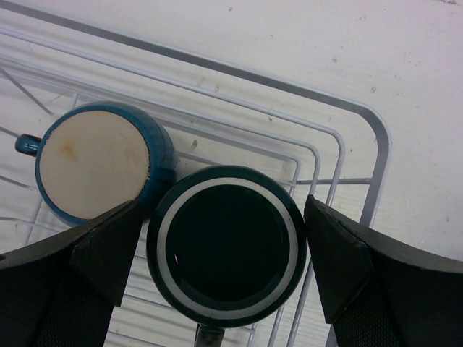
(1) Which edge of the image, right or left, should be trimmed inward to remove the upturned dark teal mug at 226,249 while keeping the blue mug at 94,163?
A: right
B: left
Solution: A
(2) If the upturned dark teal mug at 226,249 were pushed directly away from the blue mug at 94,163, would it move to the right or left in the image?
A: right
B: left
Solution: A
